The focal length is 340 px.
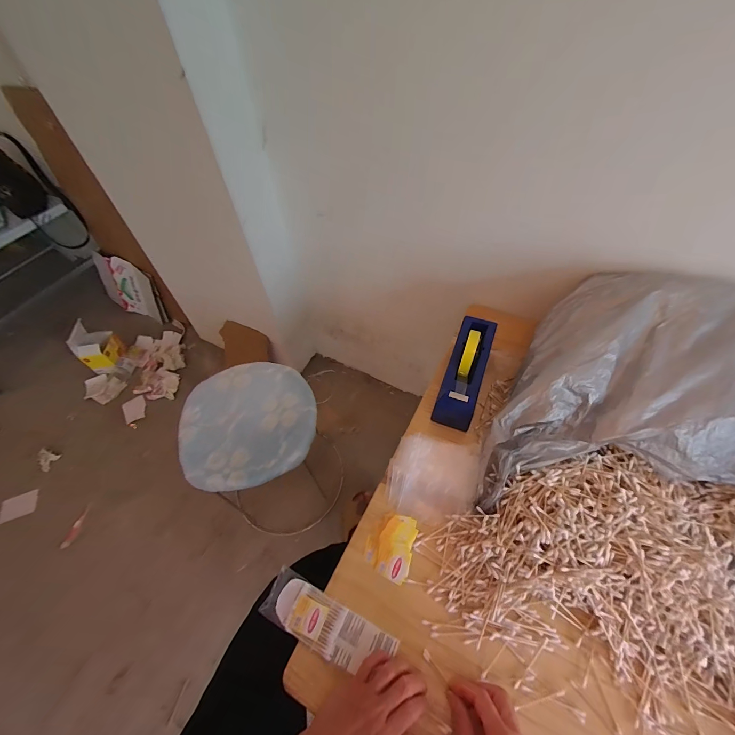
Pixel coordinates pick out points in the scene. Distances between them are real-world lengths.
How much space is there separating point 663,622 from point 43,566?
1.455m

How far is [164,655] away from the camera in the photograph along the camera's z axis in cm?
86.4

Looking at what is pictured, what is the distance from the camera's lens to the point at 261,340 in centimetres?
109.4

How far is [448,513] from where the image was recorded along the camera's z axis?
0.522 metres

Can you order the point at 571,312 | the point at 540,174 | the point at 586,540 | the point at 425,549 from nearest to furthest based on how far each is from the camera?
the point at 586,540 < the point at 425,549 < the point at 571,312 < the point at 540,174

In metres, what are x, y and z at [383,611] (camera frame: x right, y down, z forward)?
(0.022, 0.340, 0.467)

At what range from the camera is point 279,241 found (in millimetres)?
888

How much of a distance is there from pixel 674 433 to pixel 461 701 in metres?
0.432

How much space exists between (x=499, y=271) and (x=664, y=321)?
608mm

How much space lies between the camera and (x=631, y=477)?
1.580 ft

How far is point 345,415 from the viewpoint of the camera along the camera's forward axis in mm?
1166

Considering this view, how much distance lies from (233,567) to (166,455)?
423 millimetres

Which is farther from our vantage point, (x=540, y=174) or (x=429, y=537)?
(x=540, y=174)

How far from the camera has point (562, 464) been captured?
500mm

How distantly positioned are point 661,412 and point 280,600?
1.939 feet

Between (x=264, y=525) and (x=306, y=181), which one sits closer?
(x=306, y=181)

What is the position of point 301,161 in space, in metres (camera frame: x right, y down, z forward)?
(-0.160, -0.496, 0.807)

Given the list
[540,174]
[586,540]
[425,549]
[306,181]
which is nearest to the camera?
[586,540]

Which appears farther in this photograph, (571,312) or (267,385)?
(267,385)

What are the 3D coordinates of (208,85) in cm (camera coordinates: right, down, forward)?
(-28.2, -49.9, 59.4)

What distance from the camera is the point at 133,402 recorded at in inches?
48.66

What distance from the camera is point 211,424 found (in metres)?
0.733

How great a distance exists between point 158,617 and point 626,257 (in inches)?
63.67
